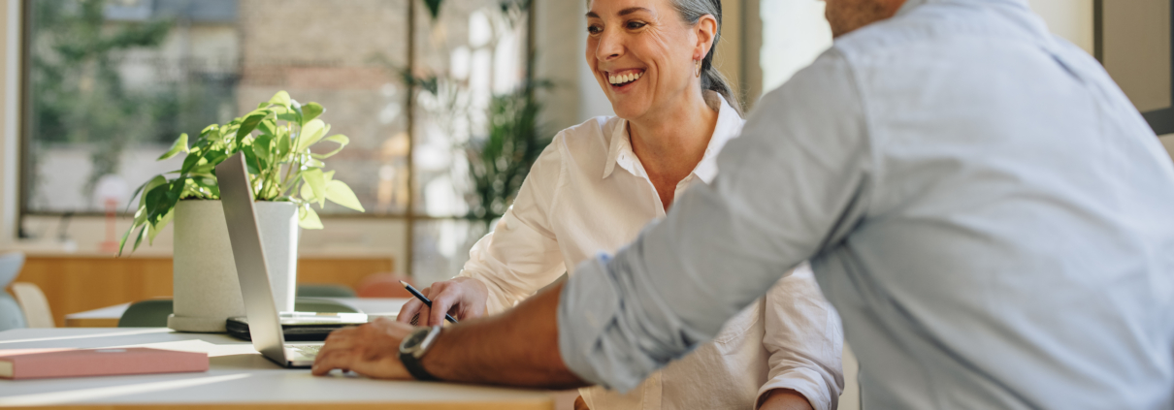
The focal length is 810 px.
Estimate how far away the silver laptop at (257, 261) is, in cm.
102.4
